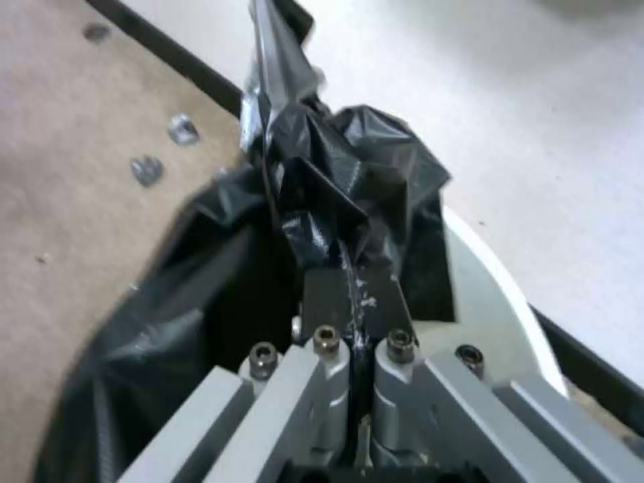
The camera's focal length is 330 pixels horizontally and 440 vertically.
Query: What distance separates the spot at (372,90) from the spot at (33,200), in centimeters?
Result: 57.9
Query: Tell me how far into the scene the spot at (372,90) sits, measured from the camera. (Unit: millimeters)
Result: 501
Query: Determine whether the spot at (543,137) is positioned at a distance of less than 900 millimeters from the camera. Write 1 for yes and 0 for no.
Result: 1
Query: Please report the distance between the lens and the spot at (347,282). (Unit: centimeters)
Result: 12.2
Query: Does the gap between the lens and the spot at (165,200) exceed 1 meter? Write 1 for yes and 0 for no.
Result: 0
